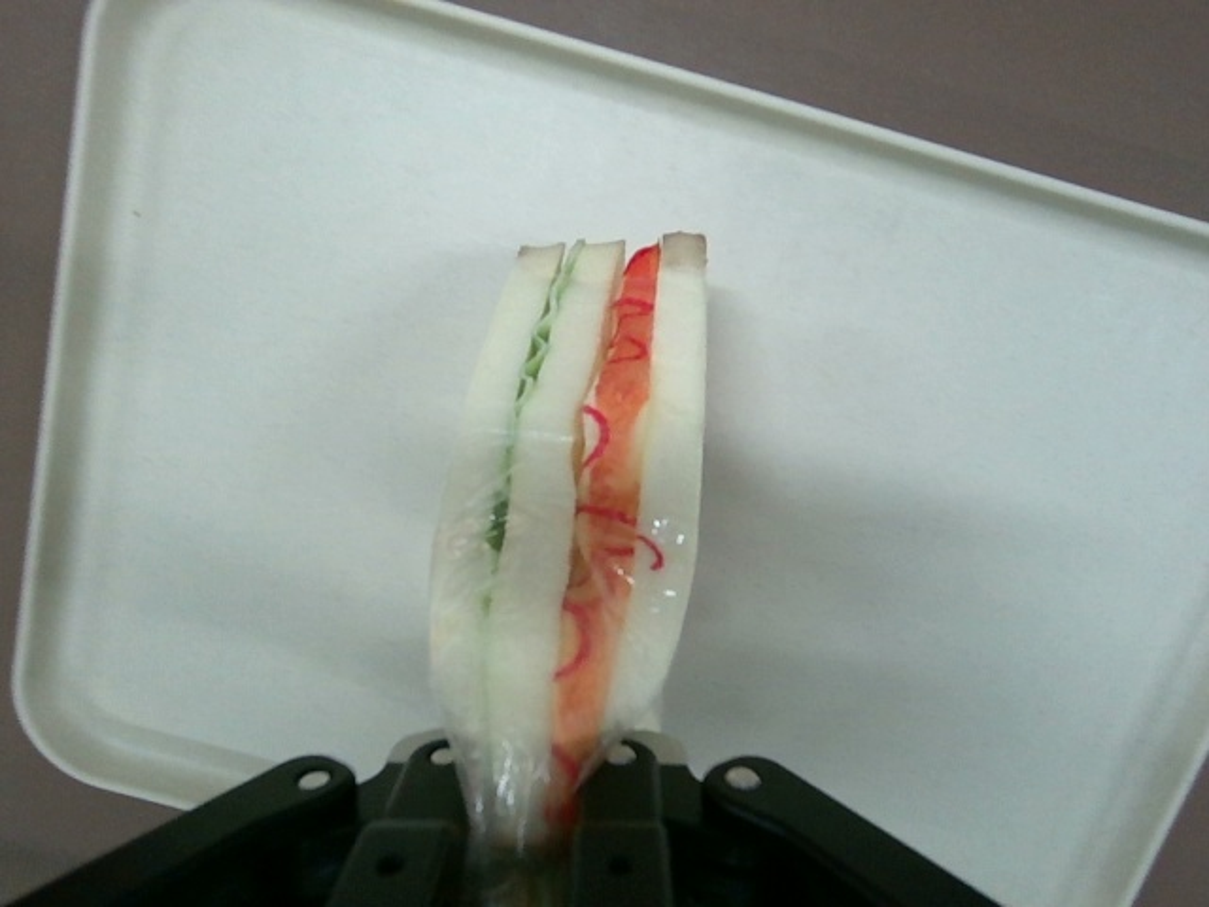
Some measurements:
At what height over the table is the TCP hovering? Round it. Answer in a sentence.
The tips are 8 centimetres up.

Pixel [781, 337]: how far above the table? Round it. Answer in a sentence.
Its height is 0 centimetres.

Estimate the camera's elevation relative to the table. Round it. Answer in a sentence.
It's 23 centimetres up.

